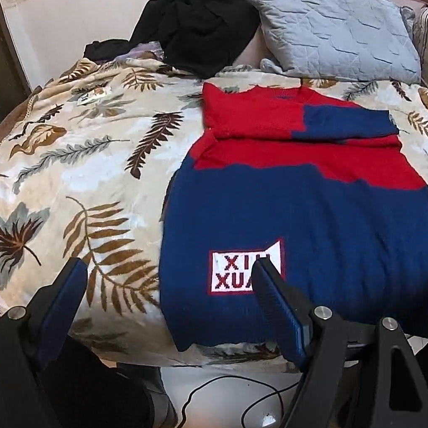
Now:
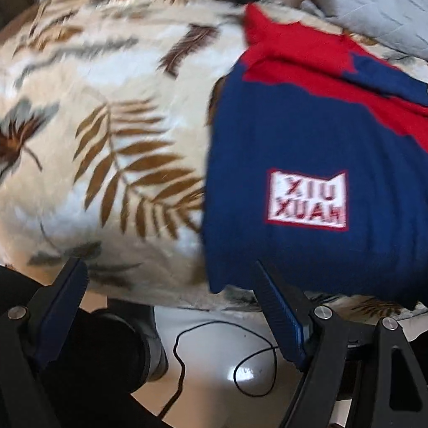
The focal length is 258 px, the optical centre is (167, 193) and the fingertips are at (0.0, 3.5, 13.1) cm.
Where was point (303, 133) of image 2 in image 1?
[243, 211]
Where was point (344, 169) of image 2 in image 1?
[281, 236]
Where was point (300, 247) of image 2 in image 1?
[241, 312]
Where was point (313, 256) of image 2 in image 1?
[254, 316]
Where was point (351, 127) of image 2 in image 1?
[293, 192]
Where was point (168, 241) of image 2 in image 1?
[139, 314]
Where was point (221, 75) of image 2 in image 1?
[176, 169]
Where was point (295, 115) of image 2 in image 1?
[237, 196]
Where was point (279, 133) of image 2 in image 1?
[220, 217]
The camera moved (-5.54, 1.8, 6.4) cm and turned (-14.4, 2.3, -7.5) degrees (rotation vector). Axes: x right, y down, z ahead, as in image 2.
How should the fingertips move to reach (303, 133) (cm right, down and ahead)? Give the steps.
Match in image 1: (243, 211)
Lens distortion: too large to triangulate
Depth by eye ≈ 21.7 cm
Right of the camera ≈ 12.9 cm
Down from the camera ≈ -5.7 cm
Offset = (right, down, depth) - fingertips = (12.9, -5.7, 21.7) - (0.0, 3.5, 13.1) = (12.9, -9.2, 8.6) cm
If I closed now, would that point be between the fingertips? no
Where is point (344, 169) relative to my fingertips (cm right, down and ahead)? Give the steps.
Match in image 1: (281, 236)
Lens distortion: too large to triangulate
Depth by eye ≈ 19.6 cm
Right of the camera ≈ 16.3 cm
Down from the camera ≈ -2.2 cm
Offset = (right, down, depth) - fingertips = (16.3, -2.2, 19.6) - (0.0, 3.5, 13.1) = (16.3, -5.7, 6.5) cm
If I closed now, would that point be between the fingertips? no
